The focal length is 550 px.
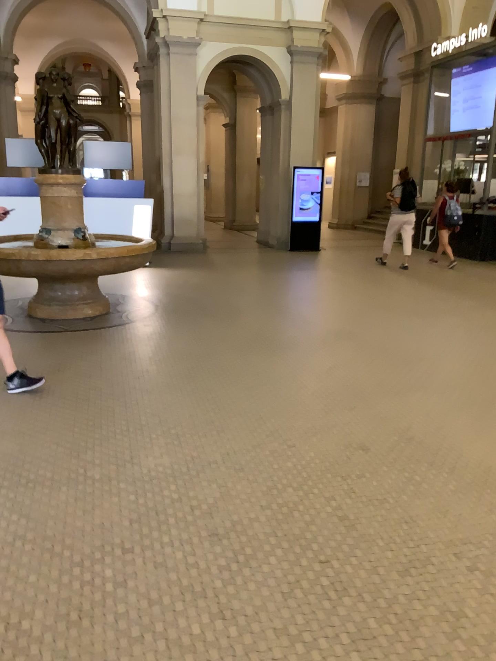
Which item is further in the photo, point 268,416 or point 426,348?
point 426,348

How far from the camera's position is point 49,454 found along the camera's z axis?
9.79 feet

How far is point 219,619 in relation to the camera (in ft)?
6.18

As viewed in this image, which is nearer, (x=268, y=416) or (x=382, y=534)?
(x=382, y=534)

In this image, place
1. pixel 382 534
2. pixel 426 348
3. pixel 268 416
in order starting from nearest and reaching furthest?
pixel 382 534 → pixel 268 416 → pixel 426 348

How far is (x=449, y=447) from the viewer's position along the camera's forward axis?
3.14m

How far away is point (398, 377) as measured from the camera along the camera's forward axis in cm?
426

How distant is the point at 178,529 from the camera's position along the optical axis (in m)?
2.37

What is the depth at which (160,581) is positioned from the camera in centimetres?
206

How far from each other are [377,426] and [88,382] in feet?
6.87

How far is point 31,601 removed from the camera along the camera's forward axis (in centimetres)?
197

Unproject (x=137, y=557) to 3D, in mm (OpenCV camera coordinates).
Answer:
(-443, 905, 2186)

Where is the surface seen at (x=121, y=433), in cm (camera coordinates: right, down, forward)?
(-75, 62, 326)

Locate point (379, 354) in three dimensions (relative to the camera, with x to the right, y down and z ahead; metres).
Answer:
(1.14, 0.22, 4.82)

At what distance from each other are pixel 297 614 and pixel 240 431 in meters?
1.47

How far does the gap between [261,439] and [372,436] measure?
656 millimetres

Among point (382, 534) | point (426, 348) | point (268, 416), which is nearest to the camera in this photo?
point (382, 534)

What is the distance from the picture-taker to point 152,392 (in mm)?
3902

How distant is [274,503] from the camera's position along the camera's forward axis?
257cm

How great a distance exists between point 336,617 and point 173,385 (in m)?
2.38

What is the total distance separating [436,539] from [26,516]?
1.78 meters

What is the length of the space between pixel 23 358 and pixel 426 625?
373cm
